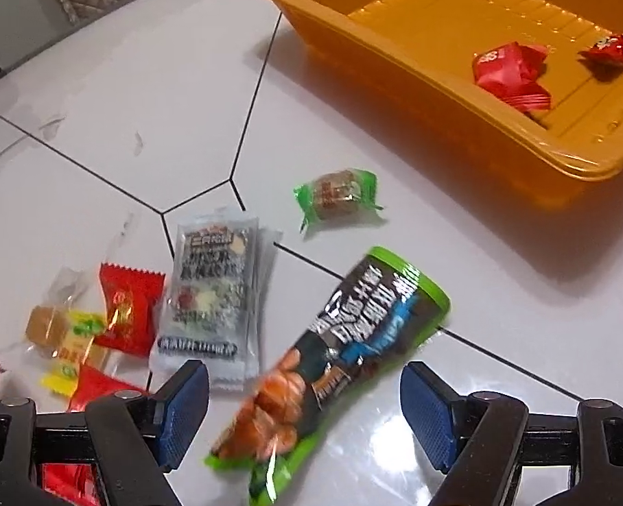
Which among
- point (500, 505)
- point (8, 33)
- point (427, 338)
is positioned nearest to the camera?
point (500, 505)

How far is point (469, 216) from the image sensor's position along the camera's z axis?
24.0cm

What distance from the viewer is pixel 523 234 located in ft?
0.745

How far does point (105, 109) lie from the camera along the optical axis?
37.3cm

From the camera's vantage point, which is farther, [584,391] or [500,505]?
[584,391]

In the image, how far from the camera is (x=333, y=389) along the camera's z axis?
188 mm

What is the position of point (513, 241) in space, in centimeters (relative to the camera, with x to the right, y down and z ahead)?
(9.4, -0.5, 22.6)

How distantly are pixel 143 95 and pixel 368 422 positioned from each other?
295mm

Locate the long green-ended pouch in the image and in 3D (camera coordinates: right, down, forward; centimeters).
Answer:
(326, 365), at (0.6, 4.2, 18.9)

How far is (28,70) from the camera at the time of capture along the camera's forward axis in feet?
1.536

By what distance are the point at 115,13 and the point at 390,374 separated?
1.575ft

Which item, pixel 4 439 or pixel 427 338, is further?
pixel 427 338

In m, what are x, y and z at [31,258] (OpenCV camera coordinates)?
(-0.182, 0.004, 0.299)

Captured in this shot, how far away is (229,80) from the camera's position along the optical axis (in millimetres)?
348

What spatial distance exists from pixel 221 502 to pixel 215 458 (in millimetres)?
21

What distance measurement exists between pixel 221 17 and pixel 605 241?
1.155 feet

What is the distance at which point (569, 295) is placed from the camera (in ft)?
0.672

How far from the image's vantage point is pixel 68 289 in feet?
0.901
